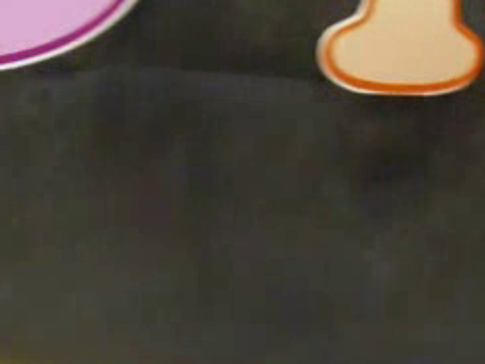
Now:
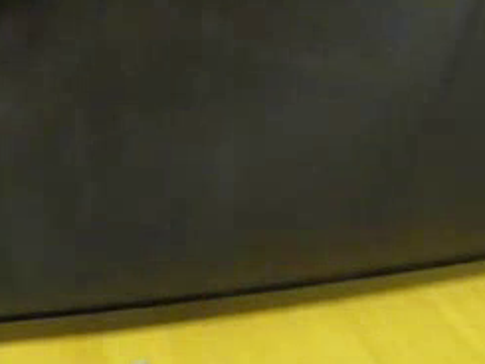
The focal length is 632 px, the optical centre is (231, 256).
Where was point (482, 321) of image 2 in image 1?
out of view
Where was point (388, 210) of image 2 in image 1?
out of view
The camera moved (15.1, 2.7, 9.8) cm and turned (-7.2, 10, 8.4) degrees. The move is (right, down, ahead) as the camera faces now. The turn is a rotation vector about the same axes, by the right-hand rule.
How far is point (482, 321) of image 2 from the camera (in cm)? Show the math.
Same point in image 1: out of view, so can't triangulate
Depth by eye ≈ 44.3 cm
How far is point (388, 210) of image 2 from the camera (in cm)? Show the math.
Same point in image 1: out of view, so can't triangulate
Depth by eye ≈ 45.1 cm
